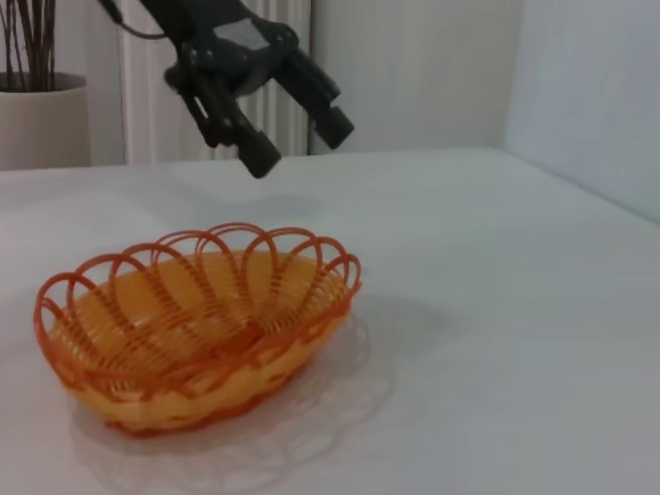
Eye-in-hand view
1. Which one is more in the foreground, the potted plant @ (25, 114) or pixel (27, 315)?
pixel (27, 315)
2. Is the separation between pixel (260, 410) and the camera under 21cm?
no
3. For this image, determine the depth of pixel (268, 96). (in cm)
167
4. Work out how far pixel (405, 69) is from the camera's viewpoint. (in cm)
123
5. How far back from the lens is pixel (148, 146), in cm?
166
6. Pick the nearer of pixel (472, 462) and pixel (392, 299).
pixel (472, 462)
